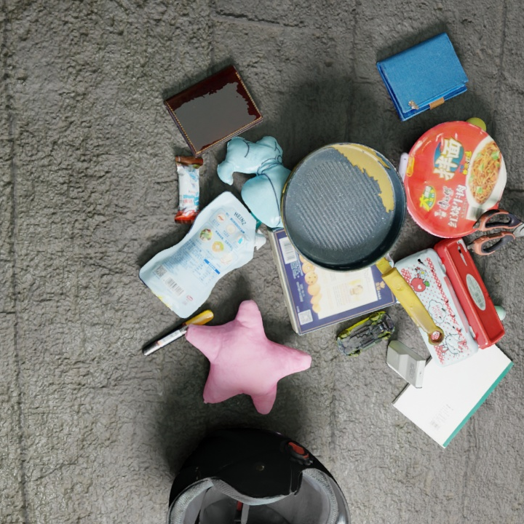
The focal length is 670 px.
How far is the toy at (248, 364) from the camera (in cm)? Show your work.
Opposite edges: (188, 327), (271, 408)
Physical size ≈ 18.5 cm
Apparent size = sqrt((271 - 188)^2 + (408 - 327)^2) = 116 px
Depth = focal length * physical size / apparent size = 670 * 18.5 / 116 = 106.9 cm
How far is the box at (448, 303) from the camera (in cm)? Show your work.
Opposite edges: (421, 250), (467, 358)
Physical size ≈ 20.2 cm
Apparent size = sqrt((467 - 421)^2 + (358 - 250)^2) = 117 px
Depth = focal length * physical size / apparent size = 670 * 20.2 / 117 = 115.7 cm
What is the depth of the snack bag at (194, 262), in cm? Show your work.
Opposite edges: (158, 299), (250, 212)
Physical size ≈ 19.4 cm
Apparent size = sqrt((250 - 158)^2 + (299 - 212)^2) = 127 px
Depth = focal length * physical size / apparent size = 670 * 19.4 / 127 = 102.3 cm
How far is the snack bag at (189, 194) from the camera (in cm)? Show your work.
Opposite edges: (189, 156), (189, 223)
Physical size ≈ 10.3 cm
Apparent size = 223 - 156 = 67 px
Depth = focal length * physical size / apparent size = 670 * 10.3 / 67 = 103.0 cm
